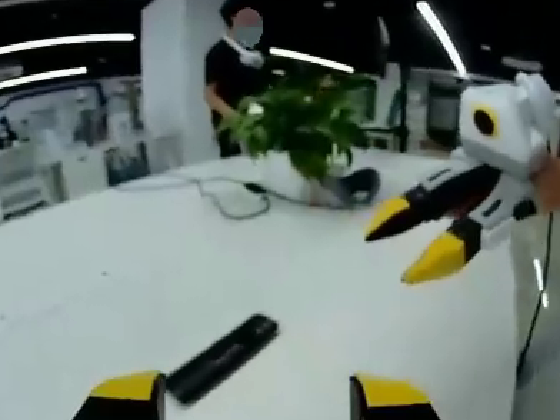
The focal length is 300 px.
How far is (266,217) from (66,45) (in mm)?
4359

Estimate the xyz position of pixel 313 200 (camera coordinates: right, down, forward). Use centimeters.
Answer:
(8.5, -2.3, 76.7)

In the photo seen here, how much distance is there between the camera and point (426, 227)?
0.629m

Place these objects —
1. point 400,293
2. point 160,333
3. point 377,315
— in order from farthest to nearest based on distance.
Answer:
point 400,293 → point 377,315 → point 160,333

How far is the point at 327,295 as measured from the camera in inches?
16.18

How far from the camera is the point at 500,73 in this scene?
10.260 ft

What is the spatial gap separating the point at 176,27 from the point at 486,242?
11.042 feet

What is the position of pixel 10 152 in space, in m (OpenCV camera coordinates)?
(-2.155, -0.509, 1.689)

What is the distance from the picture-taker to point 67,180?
84.28 inches

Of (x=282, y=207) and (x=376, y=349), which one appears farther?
(x=282, y=207)

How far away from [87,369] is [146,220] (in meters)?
0.462

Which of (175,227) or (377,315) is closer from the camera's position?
(377,315)

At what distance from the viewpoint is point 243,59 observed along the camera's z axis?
1436 mm

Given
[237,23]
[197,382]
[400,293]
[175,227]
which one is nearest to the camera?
[197,382]

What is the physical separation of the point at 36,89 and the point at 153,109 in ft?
6.186

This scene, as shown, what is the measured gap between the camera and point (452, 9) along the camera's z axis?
113.32 inches

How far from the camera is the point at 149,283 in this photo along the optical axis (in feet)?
1.408

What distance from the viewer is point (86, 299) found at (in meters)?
0.376

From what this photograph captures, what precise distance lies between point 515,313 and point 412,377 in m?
0.222

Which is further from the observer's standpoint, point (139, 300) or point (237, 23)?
point (237, 23)

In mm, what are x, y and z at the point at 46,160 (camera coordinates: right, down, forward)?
(-1953, -447, 1972)

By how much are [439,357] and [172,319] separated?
0.332 meters

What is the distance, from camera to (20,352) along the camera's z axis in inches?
9.82
